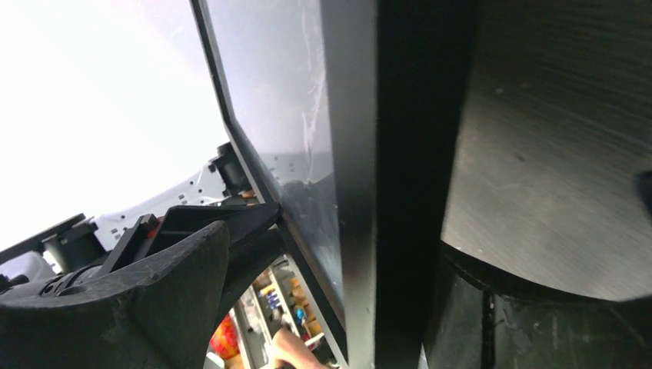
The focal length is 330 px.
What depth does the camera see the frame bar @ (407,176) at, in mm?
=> 65 millimeters
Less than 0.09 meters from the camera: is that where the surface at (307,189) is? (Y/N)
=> N
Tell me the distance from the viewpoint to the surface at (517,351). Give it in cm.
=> 6.1 centimeters
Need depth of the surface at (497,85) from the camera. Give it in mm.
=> 126 millimeters
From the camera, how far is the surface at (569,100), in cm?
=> 10.2 centimeters
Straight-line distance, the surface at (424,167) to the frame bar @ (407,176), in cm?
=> 0.4 centimeters
